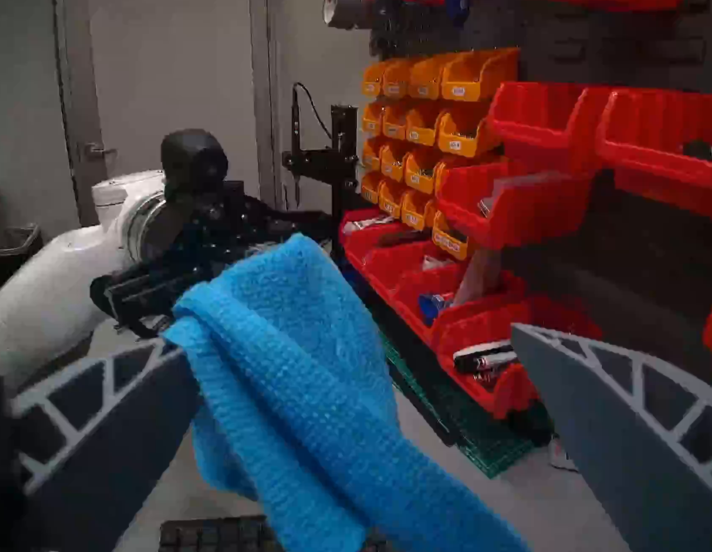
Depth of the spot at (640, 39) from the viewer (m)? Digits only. 0.354
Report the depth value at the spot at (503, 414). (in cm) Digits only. 43.7
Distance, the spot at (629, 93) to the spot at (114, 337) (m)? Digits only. 0.790
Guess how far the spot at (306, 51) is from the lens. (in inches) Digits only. 69.7
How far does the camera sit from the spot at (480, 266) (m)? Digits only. 0.534
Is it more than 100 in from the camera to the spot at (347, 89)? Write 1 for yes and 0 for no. 0
